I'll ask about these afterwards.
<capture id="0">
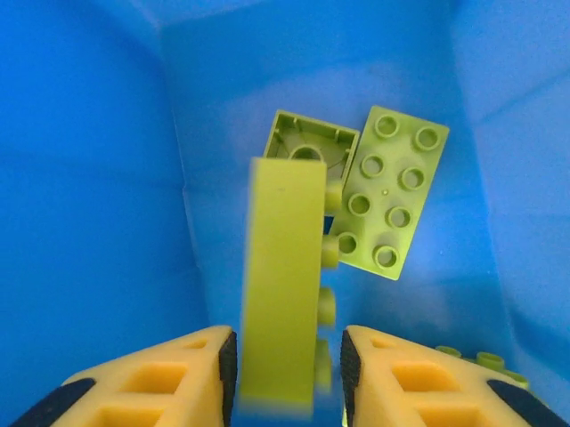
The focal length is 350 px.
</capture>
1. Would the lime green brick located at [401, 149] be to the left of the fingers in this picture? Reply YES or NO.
NO
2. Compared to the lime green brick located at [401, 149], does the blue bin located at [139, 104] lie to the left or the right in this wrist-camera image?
left
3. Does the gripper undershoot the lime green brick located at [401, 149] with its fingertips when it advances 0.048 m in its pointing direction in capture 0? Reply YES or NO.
YES
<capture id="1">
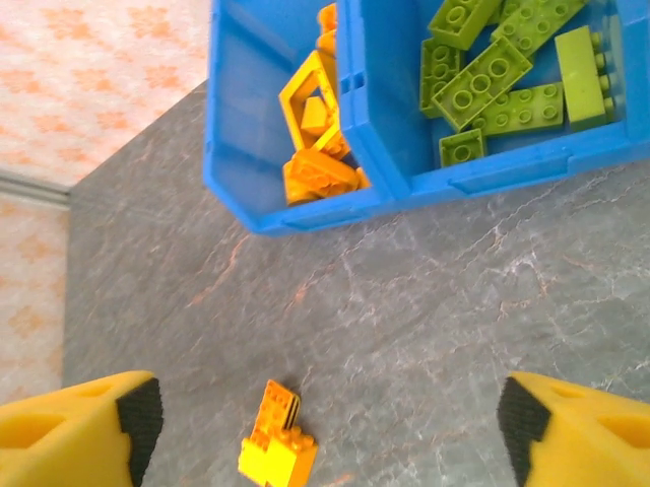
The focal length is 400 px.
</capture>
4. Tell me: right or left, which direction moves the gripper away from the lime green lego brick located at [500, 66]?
left
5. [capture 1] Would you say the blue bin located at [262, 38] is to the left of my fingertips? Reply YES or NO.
YES
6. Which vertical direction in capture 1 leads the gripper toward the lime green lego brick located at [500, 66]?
up
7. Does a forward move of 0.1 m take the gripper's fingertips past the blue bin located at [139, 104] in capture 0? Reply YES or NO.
YES
